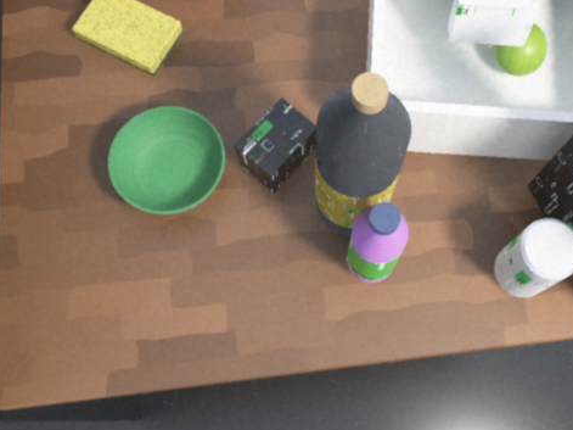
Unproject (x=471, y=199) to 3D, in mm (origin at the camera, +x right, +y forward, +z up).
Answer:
(229, 861, 20)

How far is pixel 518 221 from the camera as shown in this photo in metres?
0.851

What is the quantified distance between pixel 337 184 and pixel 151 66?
1.122 feet

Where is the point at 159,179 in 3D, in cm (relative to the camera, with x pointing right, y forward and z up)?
(-15.2, 87.9, 4.3)

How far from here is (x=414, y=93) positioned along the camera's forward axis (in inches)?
35.42

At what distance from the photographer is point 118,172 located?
857 mm

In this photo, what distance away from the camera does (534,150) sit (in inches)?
33.23

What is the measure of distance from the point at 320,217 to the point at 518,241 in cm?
24.1

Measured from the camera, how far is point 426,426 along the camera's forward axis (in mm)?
1445

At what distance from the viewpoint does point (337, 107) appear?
2.006 ft

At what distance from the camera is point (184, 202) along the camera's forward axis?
859 millimetres

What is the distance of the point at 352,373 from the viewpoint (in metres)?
1.482

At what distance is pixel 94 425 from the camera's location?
1477 millimetres

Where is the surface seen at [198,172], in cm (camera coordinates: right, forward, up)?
(-10.6, 87.9, 5.2)
